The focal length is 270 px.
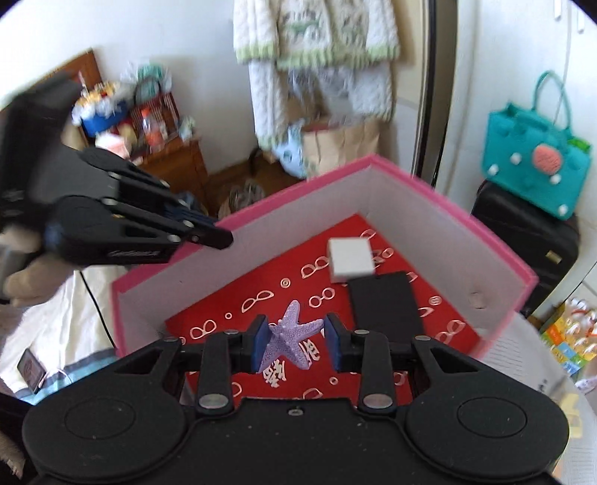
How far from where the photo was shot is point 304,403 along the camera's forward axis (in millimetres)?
58

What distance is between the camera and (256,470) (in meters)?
0.039

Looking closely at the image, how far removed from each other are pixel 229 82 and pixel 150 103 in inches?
17.66

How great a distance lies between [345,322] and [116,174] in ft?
0.792

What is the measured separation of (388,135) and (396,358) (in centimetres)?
128.2

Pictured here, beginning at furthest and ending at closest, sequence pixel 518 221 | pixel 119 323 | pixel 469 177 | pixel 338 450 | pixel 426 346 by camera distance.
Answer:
pixel 469 177
pixel 518 221
pixel 119 323
pixel 426 346
pixel 338 450

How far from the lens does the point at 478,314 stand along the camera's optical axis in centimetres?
23.4

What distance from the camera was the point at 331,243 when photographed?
279 millimetres

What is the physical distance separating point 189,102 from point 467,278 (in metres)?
1.417

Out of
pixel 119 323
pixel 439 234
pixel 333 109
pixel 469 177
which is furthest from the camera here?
pixel 333 109

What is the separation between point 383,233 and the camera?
0.311 meters

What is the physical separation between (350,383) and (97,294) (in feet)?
2.454

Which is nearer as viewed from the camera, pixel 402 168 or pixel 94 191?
pixel 94 191

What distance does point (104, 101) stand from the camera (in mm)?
750

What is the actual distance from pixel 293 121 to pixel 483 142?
3.002 ft

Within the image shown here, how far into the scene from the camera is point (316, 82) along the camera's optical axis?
126.8 cm

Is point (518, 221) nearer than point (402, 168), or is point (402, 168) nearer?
point (518, 221)

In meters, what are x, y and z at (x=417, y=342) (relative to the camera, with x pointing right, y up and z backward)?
(0.040, -0.027, -0.084)

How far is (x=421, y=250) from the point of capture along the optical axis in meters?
0.269

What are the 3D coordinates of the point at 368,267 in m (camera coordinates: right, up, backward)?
(0.069, -0.006, -0.263)

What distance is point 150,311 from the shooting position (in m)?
0.235

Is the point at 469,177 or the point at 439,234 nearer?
the point at 439,234

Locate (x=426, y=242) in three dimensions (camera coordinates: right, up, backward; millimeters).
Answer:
(130, 19, -259)
